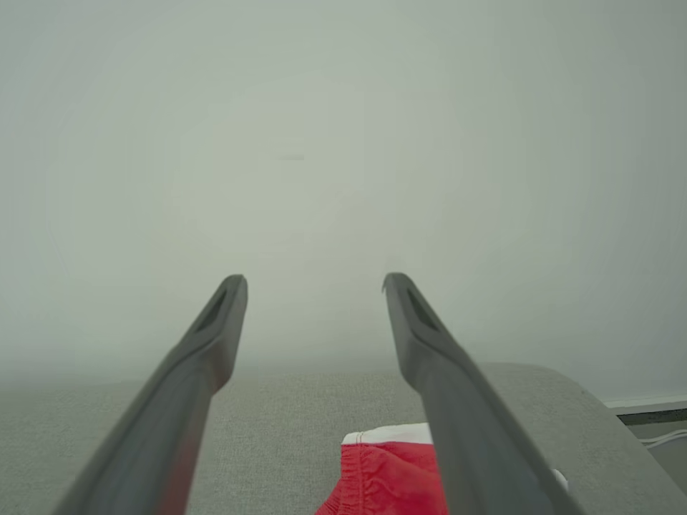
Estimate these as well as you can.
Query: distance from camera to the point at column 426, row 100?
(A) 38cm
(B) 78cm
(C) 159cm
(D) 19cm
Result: A
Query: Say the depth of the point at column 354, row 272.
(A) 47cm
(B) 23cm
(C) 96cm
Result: A
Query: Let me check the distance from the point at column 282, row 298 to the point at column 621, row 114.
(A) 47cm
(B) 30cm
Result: A
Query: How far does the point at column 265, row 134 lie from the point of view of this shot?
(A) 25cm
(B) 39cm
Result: B
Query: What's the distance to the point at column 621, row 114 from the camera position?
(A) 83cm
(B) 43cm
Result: B
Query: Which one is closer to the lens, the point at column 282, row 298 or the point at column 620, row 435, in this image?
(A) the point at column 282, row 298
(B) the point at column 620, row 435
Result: B
